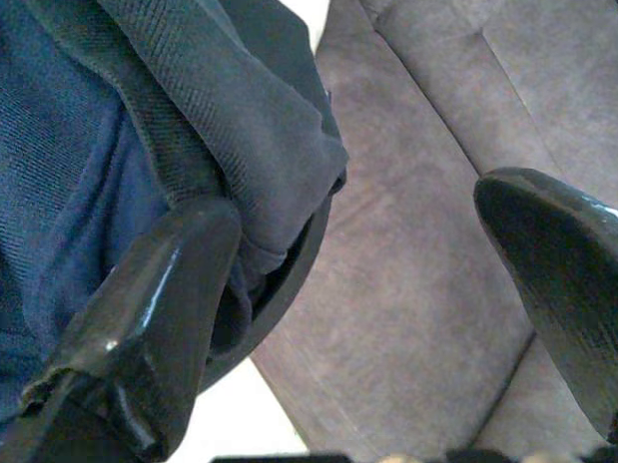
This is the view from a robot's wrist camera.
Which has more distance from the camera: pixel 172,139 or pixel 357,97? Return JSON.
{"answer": "pixel 357,97"}
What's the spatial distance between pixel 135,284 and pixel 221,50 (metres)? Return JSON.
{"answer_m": 0.061}
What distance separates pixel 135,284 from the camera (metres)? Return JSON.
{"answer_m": 0.064}
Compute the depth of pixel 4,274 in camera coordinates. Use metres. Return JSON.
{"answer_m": 0.094}
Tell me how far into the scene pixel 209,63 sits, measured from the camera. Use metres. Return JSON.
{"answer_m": 0.094}
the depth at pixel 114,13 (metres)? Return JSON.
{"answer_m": 0.081}
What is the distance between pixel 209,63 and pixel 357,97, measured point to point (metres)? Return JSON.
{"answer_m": 0.602}
